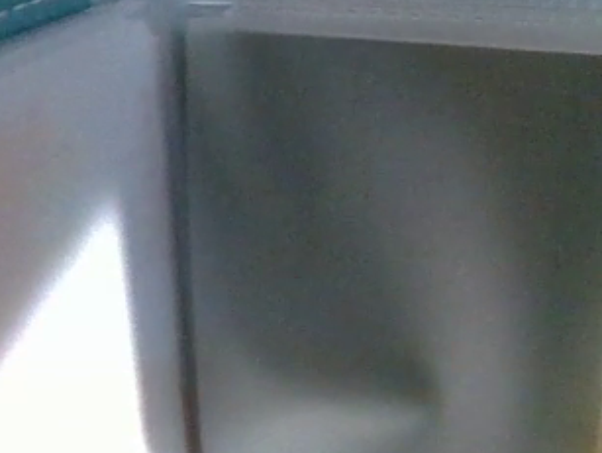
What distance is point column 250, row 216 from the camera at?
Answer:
Around 10.9 centimeters
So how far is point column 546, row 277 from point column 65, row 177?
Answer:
Around 5.9 centimeters
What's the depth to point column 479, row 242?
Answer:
Around 9.8 centimeters
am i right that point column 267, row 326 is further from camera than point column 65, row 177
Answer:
Yes
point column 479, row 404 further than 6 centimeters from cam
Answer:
Yes
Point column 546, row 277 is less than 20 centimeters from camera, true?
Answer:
Yes
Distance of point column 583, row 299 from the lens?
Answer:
Around 9.6 centimeters
